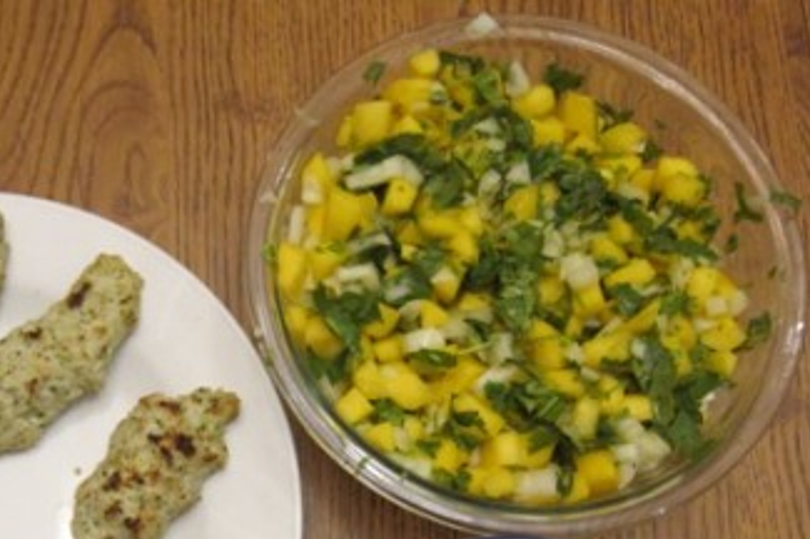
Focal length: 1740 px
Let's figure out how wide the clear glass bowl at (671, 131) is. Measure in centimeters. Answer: 21.2
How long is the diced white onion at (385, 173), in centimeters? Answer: 2.7
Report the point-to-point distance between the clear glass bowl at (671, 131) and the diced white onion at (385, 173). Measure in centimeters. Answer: 12.4
